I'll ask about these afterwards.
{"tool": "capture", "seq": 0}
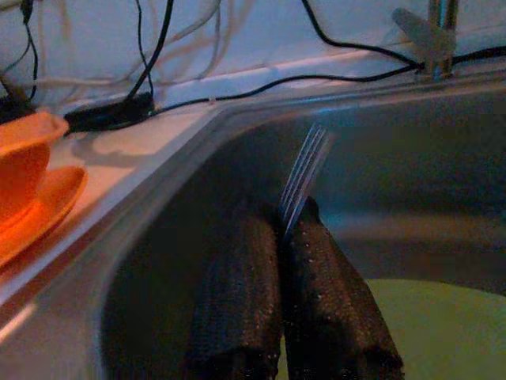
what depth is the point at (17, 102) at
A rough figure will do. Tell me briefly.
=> Close to 23 inches.
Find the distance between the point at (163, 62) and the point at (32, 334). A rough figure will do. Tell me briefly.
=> Somewhere around 16 inches.
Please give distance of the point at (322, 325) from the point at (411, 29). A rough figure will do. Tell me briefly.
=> About 14 inches.
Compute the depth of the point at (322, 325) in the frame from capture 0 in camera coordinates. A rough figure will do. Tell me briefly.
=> Roughly 2 inches from the viewpoint.
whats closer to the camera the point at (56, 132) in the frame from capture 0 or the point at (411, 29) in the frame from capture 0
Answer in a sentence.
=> The point at (56, 132) in the frame from capture 0 is nearer.
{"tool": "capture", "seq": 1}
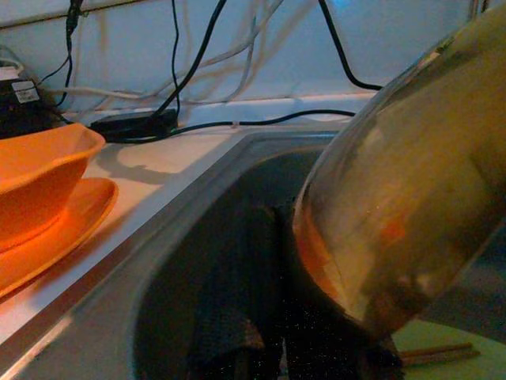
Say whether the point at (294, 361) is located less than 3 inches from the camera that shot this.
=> yep
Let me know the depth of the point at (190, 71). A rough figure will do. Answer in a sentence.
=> It's 17 inches away.
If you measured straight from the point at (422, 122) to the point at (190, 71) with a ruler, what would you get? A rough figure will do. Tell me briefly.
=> Somewhere around 16 inches.
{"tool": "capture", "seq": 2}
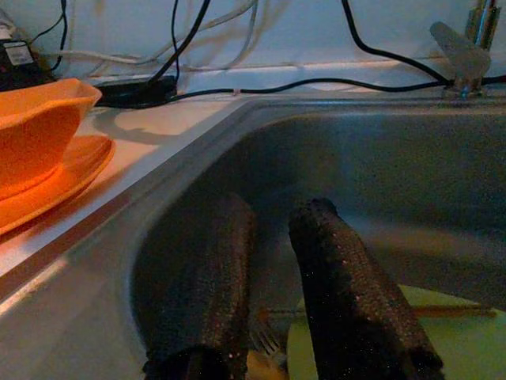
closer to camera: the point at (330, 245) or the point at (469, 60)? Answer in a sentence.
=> The point at (330, 245) is nearer.
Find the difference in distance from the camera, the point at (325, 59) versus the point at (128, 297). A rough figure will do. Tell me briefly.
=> Roughly 11 inches farther from the camera.
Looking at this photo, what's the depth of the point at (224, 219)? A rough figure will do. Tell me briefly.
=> Looks like 3 inches.
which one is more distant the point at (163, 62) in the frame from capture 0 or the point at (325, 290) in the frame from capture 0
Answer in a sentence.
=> It's the point at (163, 62) in the frame from capture 0.
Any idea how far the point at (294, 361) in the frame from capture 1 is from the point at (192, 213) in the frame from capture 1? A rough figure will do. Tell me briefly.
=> Approximately 8 inches.
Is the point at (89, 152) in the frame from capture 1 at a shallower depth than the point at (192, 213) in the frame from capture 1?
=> yep
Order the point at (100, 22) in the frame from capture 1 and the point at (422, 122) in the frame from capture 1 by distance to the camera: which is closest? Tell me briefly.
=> the point at (422, 122) in the frame from capture 1
